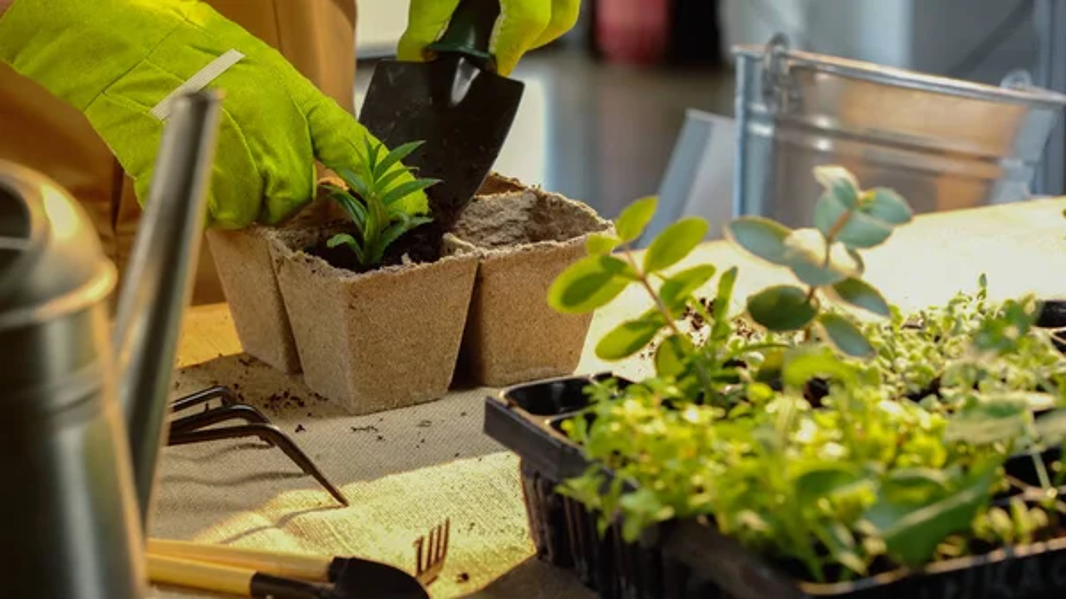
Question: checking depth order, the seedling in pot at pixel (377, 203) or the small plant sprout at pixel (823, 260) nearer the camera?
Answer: The small plant sprout.

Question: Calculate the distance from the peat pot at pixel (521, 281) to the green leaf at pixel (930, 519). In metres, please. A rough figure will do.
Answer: Approximately 0.40 metres.

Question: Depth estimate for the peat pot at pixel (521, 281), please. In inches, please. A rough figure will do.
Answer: Approximately 42 inches.

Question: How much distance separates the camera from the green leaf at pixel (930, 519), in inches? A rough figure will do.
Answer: Approximately 27 inches.

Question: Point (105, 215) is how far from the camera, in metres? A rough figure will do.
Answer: Approximately 1.46 metres.

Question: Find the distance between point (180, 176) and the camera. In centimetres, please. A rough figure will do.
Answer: Approximately 67 centimetres.

